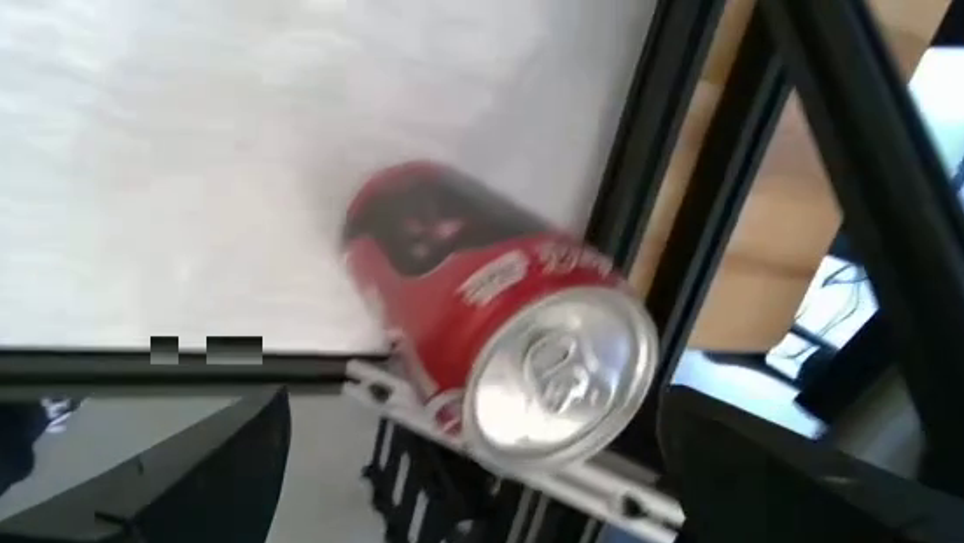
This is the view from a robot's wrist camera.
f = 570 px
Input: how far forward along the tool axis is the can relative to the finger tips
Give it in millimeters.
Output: about 26 millimetres
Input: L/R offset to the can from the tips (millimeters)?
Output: 10 millimetres right
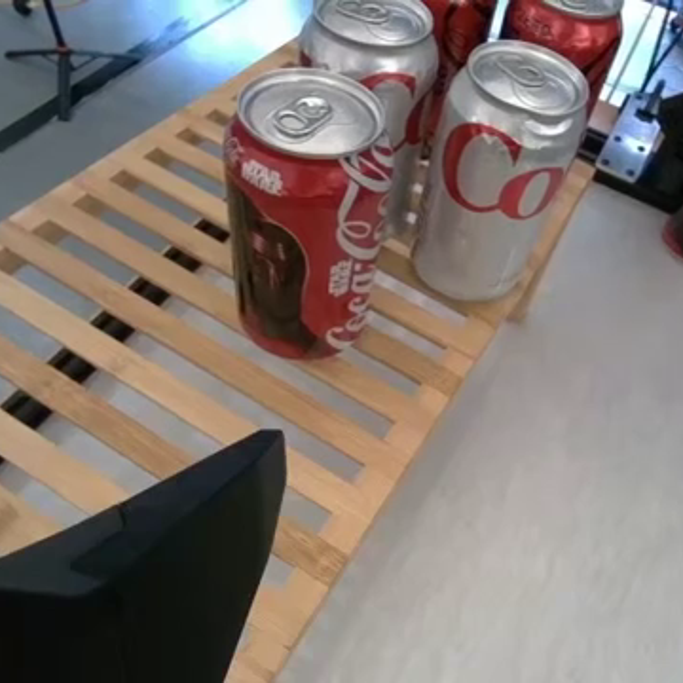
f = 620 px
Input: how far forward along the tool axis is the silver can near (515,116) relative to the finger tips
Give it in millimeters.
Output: about 172 millimetres
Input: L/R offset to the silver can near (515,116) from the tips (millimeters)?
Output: 26 millimetres right
